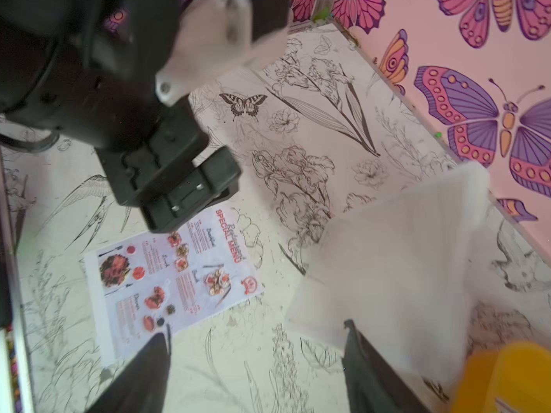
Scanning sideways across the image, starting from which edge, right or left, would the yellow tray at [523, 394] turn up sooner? Right.
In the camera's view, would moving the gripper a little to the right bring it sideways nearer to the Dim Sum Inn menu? No.
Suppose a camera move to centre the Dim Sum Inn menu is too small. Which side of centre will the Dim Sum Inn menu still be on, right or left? Left.
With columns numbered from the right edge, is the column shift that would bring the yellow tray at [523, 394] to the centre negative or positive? Positive.
